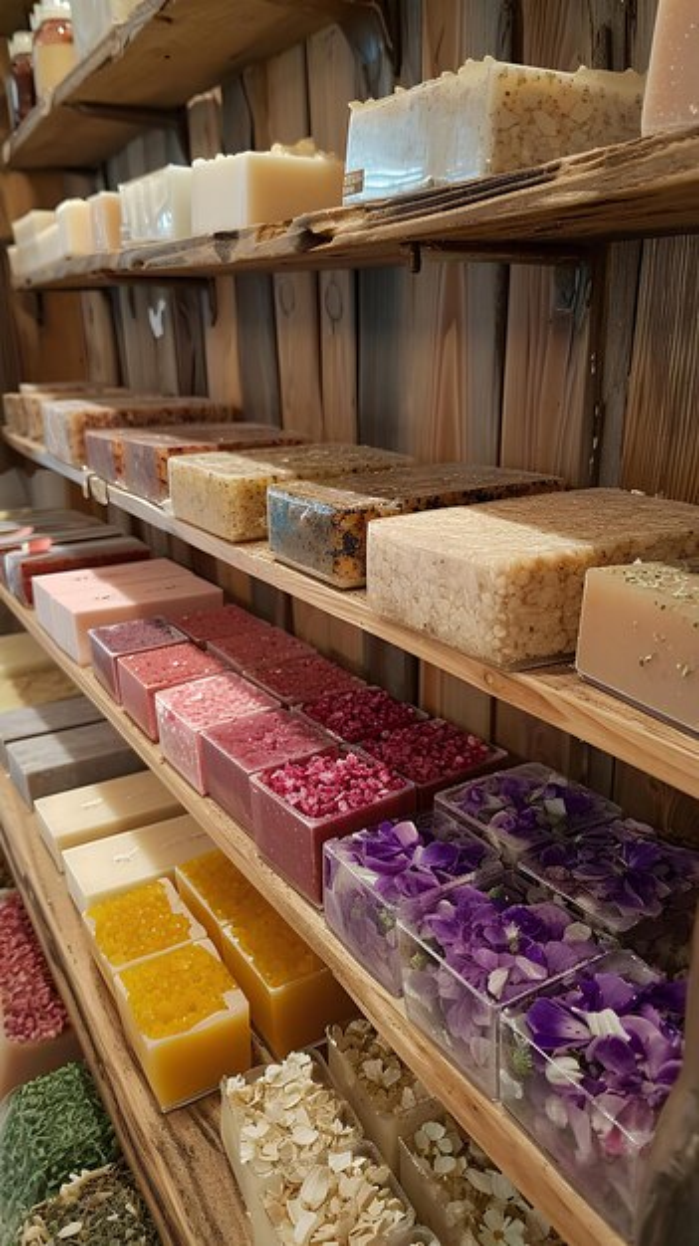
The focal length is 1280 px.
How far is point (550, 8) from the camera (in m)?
0.589
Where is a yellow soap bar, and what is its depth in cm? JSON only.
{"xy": [184, 1022], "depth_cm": 71.2}
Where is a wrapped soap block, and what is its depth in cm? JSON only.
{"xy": [484, 124], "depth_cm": 50.5}
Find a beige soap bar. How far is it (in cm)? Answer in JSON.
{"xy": [249, 480], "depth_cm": 67.6}
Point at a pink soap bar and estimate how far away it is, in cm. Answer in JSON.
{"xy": [321, 809], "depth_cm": 64.7}
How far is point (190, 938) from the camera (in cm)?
78.1
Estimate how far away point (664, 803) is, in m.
0.613
